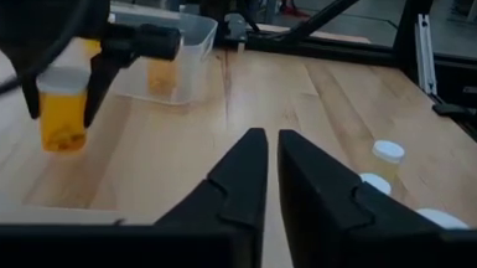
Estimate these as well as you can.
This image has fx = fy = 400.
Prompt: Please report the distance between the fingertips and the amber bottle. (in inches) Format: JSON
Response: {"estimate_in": 11.2}

